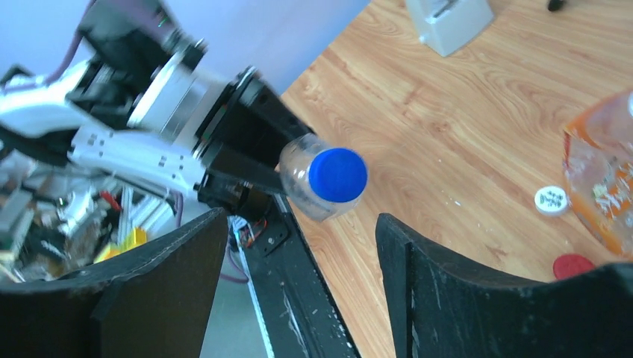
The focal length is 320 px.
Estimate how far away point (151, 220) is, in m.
0.922
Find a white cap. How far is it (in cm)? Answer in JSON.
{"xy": [552, 198], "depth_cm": 32.9}
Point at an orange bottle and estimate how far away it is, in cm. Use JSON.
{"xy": [601, 171], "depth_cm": 26.0}
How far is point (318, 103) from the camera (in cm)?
68.3
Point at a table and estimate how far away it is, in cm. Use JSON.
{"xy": [448, 134], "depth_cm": 45.4}
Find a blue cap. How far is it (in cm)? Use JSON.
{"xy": [337, 175], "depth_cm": 16.7}
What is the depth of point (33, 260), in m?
3.034
